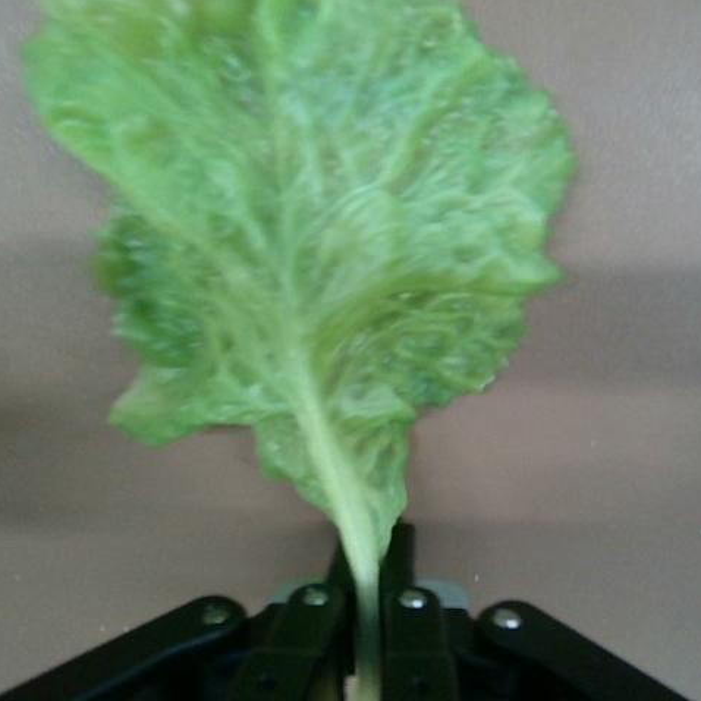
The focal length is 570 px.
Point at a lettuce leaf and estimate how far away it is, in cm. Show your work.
Location: (338, 176)
Endpoints: (25, 61), (507, 353)
Apparent size = √((507 - 25)² + (353 - 61)²) = 564 px
True size ≈ 12.4 cm
Depth = focal length · true size / apparent size = 570 · 12.4 / 564 = 12.5 cm
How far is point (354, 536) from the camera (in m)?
0.13
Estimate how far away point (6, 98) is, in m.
0.13
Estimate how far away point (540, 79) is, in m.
0.13
